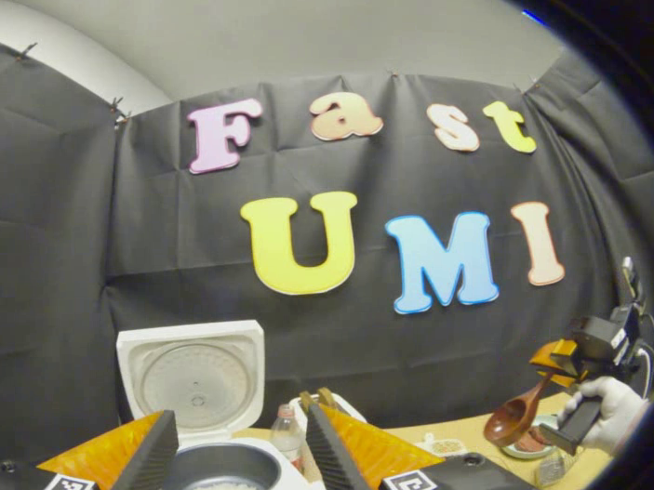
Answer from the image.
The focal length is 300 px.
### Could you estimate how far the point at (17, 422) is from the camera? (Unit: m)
0.299 m

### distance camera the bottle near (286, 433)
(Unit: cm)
47.2 cm

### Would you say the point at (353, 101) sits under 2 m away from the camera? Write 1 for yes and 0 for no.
1

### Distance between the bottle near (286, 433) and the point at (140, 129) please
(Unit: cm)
139.0 cm

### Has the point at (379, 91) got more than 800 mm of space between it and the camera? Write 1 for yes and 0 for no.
1

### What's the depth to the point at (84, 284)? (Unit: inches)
29.1 in

